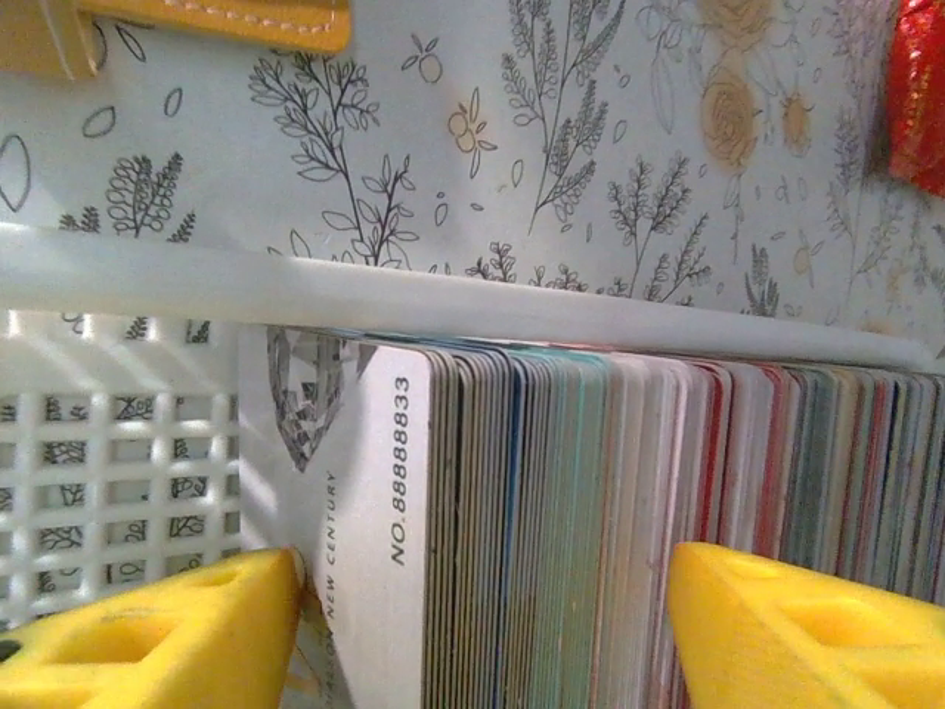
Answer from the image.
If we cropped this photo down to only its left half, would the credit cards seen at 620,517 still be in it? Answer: No
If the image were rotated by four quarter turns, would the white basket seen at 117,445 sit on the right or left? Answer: Left
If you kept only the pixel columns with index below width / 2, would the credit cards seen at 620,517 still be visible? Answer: No
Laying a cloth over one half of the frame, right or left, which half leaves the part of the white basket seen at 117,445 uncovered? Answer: Right
